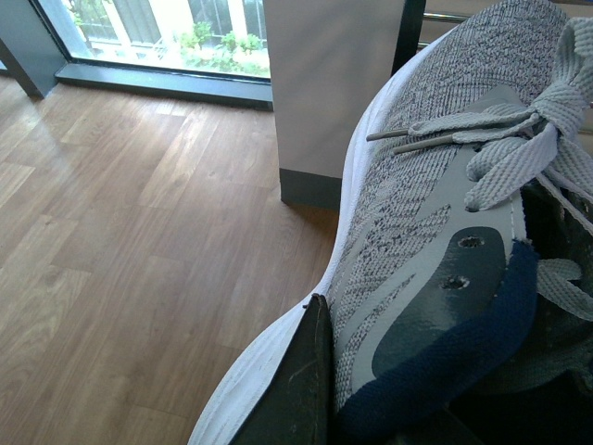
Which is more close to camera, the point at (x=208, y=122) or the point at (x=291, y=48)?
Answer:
the point at (x=291, y=48)
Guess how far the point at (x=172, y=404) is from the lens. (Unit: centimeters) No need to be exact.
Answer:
approx. 63 cm
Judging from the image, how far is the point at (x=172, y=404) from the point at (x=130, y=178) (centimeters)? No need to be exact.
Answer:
approx. 59 cm
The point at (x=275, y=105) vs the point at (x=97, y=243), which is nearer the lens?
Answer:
the point at (x=275, y=105)
